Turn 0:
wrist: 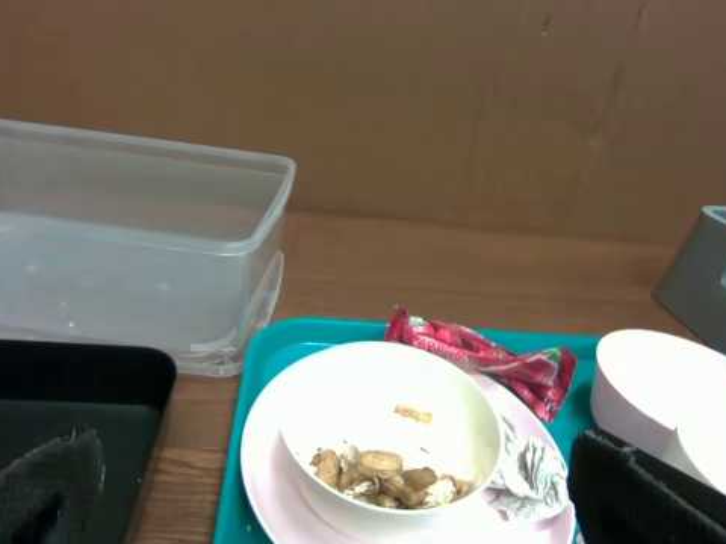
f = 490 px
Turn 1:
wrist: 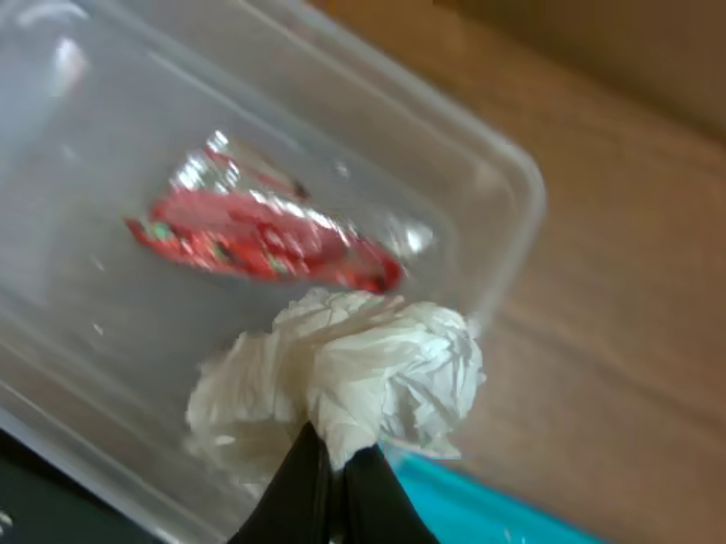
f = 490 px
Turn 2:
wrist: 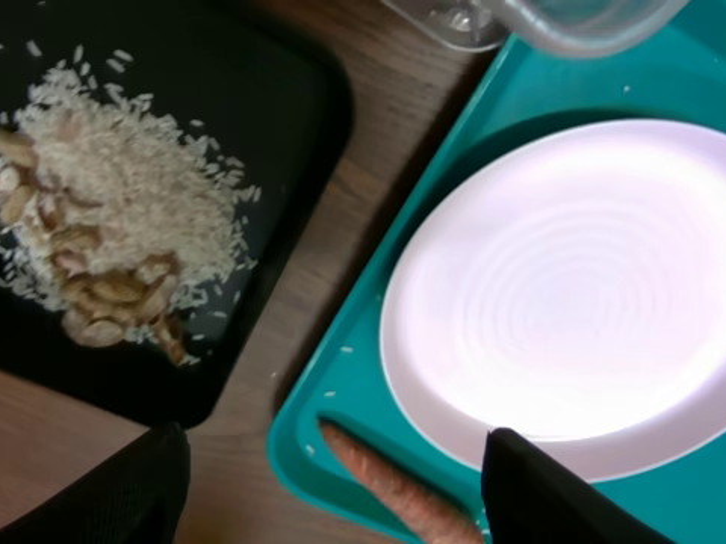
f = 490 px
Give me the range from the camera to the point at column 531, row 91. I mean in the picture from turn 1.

12 in

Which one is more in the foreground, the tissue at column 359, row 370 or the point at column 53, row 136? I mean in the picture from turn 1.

the tissue at column 359, row 370

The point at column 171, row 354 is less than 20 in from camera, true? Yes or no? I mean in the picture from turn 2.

yes

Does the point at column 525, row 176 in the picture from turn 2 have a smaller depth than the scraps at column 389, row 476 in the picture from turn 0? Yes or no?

yes

